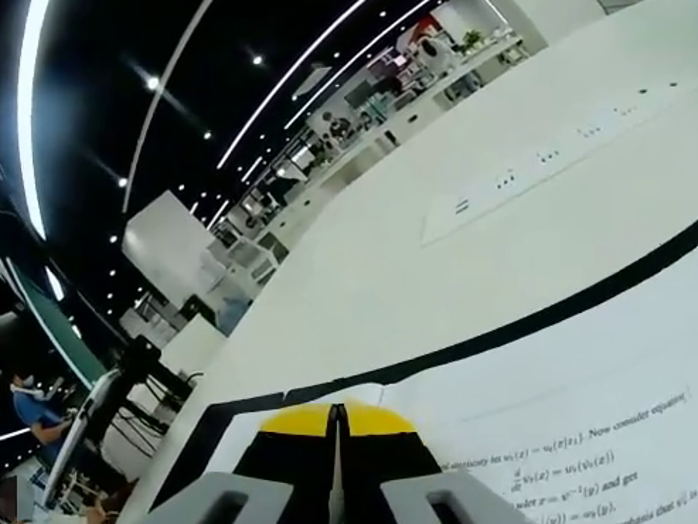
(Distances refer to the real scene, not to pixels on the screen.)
What's the length of the vector from point (404, 125) to point (228, 37)? -> around 2833 mm
Quick one: depth of point (404, 125)? -> around 1931 mm
distance from point (289, 316) to point (201, 398)? -> around 192 mm
